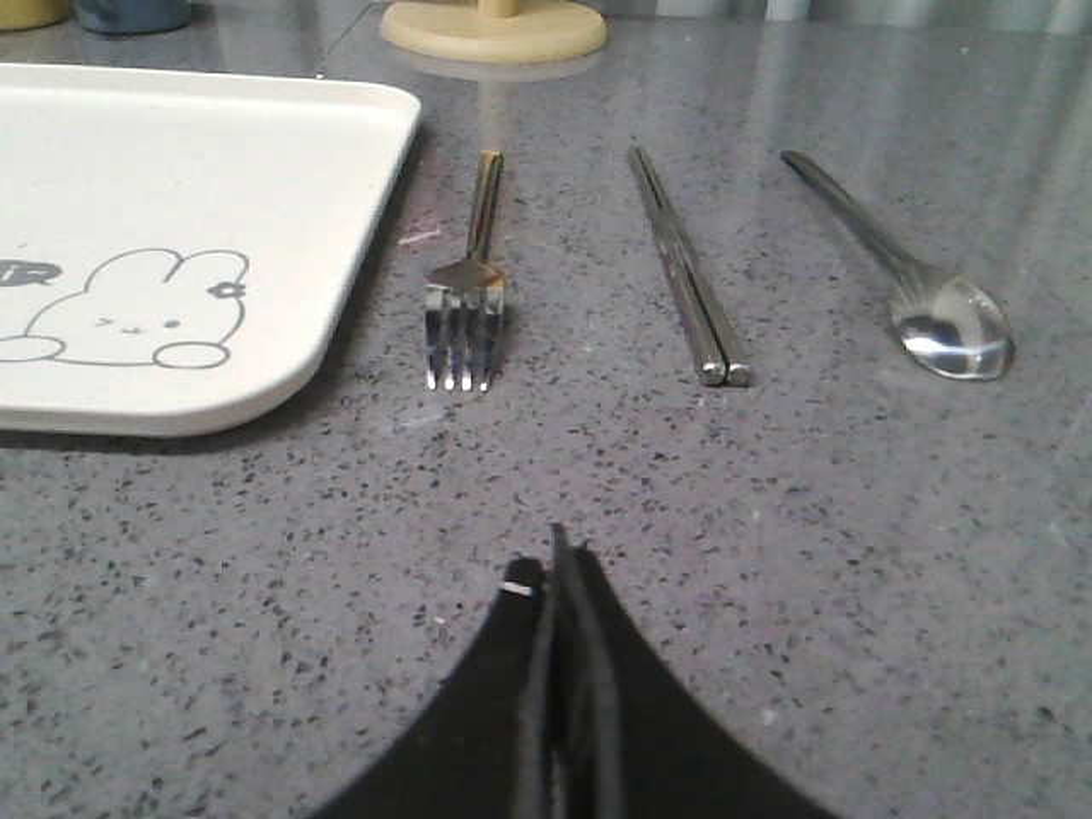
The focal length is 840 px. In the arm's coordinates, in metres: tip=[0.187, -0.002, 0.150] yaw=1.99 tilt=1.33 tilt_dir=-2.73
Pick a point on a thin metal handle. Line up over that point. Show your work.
Thin metal handle: at (490, 161)
Going straight down, the gripper lands at: (563, 794)
Error right in the picture ≈ -0.025 m
Error up in the picture ≈ 0.285 m
Picture right, in the arm's axes = (cos(yaw), sin(yaw)) = (cos(1.99), sin(1.99)) = (-0.407, 0.913)
Picture up, in the arm's axes = (-sin(yaw), cos(yaw)) = (-0.913, -0.407)
Move = error right × picture right + error up × picture up = -0.025 × (-0.407, 0.913) + 0.285 × (-0.913, -0.407) = (-0.250, -0.139) m
Goal = tip + move = (0.187, -0.002) + (-0.250, -0.139) = (-0.063, -0.141) m
Distance to move = √((-0.250)² + (-0.139)²) = 0.286 m
Lined up before the move (within 0.02 m)? 0.286 ≥ 0.02, so no
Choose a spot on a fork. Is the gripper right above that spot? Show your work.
Fork: at (464, 294)
Going straight down, the gripper lands at: (563, 794)
Error right in the picture ≈ -0.025 m
Error up in the picture ≈ 0.136 m
Picture right, in the arm's axes = (cos(yaw), sin(yaw)) = (cos(1.99), sin(1.99)) = (-0.407, 0.913)
Picture up, in the arm's axes = (-sin(yaw), cos(yaw)) = (-0.913, -0.407)
Move = error right × picture right + error up × picture up = -0.025 × (-0.407, 0.913) + 0.136 × (-0.913, -0.407) = (-0.114, -0.078) m
Goal = tip + move = (0.187, -0.002) + (-0.114, -0.078) = (0.073, -0.080) m
Distance to move = √((-0.114)² + (-0.078)²) = 0.138 m
Lined up (within 0.02 m)? 0.138 ≥ 0.02, so no
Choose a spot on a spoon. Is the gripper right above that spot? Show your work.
Spoon: at (949, 325)
Going straight down, the gripper lands at: (563, 794)
Error right in the picture ≈ 0.123 m
Error up in the picture ≈ 0.149 m
Picture right, in the arm's axes = (cos(yaw), sin(yaw)) = (cos(1.99), sin(1.99)) = (-0.407, 0.913)
Picture up, in the arm's axes = (-sin(yaw), cos(yaw)) = (-0.913, -0.407)
Move = error right × picture right + error up × picture up = 0.123 × (-0.407, 0.913) + 0.149 × (-0.913, -0.407) = (-0.186, 0.052) m
Goal = tip + move = (0.187, -0.002) + (-0.186, 0.052) = (0.001, 0.050) m
Distance to move = √((-0.186)² + 0.052²) = 0.193 m
Lined up (within 0.02 m)? 0.193 ≥ 0.02, so no
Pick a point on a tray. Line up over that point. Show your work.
Tray: at (191, 214)
Going straight down, the gripper lands at: (563, 794)
Error right in the picture ≈ -0.132 m
Error up in the picture ≈ 0.217 m
Picture right, in the arm's axes = (cos(yaw), sin(yaw)) = (cos(1.99), sin(1.99)) = (-0.407, 0.913)
Picture up, in the arm's axes = (-sin(yaw), cos(yaw)) = (-0.913, -0.407)
Move = error right × picture right + error up × picture up = -0.132 × (-0.407, 0.913) + 0.217 × (-0.913, -0.407) = (-0.144, -0.209) m
Goal = tip + move = (0.187, -0.002) + (-0.144, -0.209) = (0.043, -0.211) m
Distance to move = √((-0.144)² + (-0.209)²) = 0.254 m
Lined up before the move (within 0.02 m)? 0.254 ≥ 0.02, so no
